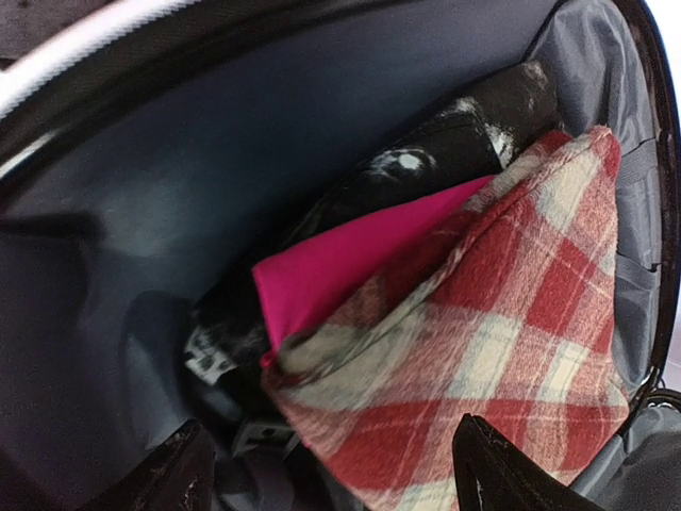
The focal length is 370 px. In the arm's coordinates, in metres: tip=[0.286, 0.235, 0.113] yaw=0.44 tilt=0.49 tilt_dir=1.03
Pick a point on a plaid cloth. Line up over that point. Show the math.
Plaid cloth: pixel (487, 322)
Where the gripper would land: (314, 410)
Offset right in the picture ≈ 0.084 m
Offset up in the picture ≈ 0.011 m
Picture right, in the arm's axes = (cos(yaw), sin(yaw)) = (cos(0.44), sin(0.44)) = (0.905, 0.426)
Picture up, in the arm's axes = (-sin(yaw), cos(yaw)) = (-0.426, 0.905)
Move = offset right * picture right + offset up * picture up = 0.084 * (0.905, 0.426) + 0.011 * (-0.426, 0.905) = (0.071, 0.046) m
Target = tip + move = (0.286, 0.235) + (0.071, 0.046) = (0.357, 0.281) m
Length of the move = sqrt(0.071^2 + 0.046^2) = 0.085 m
Already lined up (within 0.02 m)? 0.085 >= 0.02, so no
